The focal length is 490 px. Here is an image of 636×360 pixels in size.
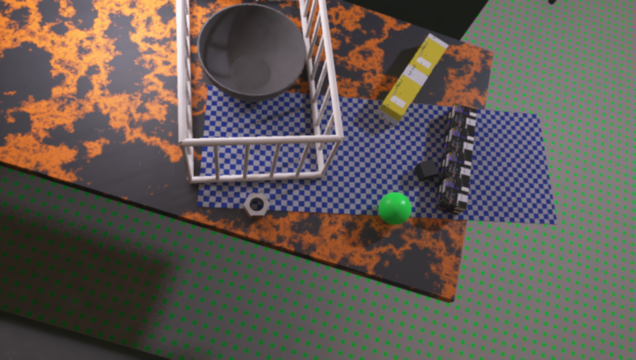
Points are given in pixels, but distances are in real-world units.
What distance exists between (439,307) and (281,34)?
114.2 cm

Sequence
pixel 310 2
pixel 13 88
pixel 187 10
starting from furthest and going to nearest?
pixel 310 2
pixel 187 10
pixel 13 88

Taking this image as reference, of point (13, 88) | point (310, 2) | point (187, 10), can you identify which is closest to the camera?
point (13, 88)

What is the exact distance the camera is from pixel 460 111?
0.940 meters

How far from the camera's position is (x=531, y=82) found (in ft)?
6.826

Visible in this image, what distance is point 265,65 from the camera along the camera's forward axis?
0.942m

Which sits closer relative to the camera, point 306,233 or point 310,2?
point 306,233

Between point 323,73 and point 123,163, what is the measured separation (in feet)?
1.219

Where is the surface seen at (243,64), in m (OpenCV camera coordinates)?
(-0.141, -0.218, 0.935)

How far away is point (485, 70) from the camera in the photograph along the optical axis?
1036 mm

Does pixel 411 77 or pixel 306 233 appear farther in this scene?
pixel 411 77

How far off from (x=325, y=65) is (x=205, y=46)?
232mm

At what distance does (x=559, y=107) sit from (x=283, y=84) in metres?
1.577

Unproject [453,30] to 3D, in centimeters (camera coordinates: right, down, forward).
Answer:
(37.6, -41.6, 137.3)

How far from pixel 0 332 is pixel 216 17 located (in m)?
0.588

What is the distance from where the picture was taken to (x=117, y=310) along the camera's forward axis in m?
1.509

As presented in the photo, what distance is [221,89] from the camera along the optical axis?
838 millimetres

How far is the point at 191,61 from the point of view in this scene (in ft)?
3.036

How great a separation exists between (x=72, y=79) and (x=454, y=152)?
2.286 ft

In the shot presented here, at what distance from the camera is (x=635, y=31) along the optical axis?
2288mm

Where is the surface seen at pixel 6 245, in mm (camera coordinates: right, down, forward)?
(-958, 202, 1518)

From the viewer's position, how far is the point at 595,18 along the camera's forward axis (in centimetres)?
227.2
